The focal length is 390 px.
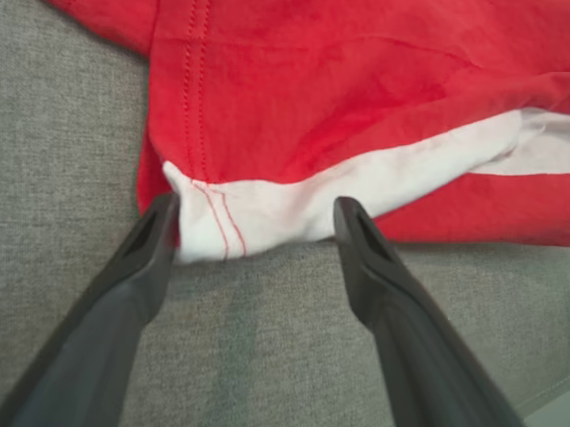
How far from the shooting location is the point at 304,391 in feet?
0.45

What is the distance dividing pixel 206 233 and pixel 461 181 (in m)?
0.12

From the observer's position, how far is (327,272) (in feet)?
0.49

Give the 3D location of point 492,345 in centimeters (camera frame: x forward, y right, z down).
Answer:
(20.4, 10.2, 6.5)

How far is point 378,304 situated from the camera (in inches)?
3.30

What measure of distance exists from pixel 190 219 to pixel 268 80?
2.52 inches

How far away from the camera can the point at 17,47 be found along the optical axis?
0.10 meters

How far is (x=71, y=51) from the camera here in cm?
11.1

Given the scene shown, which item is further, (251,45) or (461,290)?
(461,290)

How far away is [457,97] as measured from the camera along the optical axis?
0.18 m

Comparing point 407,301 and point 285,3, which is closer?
point 407,301

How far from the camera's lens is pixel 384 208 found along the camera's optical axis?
0.509ft

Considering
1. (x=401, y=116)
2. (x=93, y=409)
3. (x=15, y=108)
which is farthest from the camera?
(x=401, y=116)

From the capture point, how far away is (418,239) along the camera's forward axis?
17.3 centimetres

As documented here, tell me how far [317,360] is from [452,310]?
8.2 cm

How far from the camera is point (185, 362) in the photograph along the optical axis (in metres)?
0.11

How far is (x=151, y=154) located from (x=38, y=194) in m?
0.04

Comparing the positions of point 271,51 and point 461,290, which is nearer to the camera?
point 271,51

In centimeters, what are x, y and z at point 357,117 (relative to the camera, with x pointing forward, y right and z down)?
(16.2, 3.0, -4.0)

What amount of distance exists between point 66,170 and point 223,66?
0.07 metres

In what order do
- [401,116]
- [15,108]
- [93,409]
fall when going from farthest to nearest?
[401,116] > [15,108] > [93,409]

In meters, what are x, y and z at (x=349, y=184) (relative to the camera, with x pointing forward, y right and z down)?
(0.148, 0.024, -0.011)
